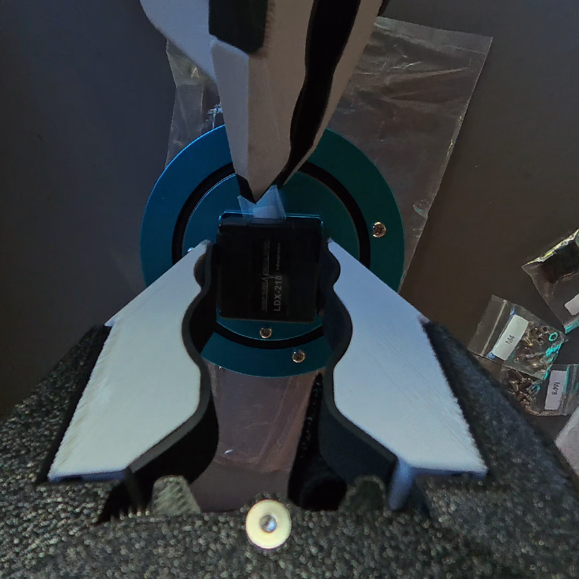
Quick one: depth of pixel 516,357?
approximately 0.267 m
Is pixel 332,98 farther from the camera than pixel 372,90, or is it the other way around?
pixel 372,90
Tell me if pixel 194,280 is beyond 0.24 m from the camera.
no
